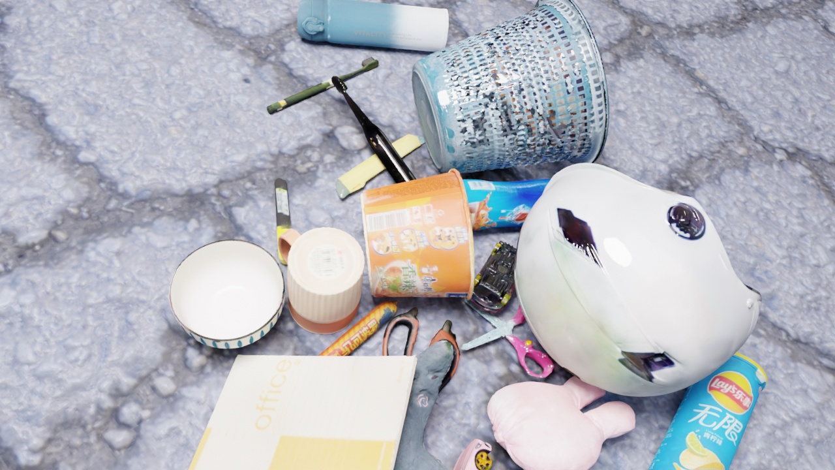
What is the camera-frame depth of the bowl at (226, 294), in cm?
64.4
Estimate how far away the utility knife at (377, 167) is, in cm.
79.6
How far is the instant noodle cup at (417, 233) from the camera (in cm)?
67.7
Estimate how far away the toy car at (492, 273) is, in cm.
72.7
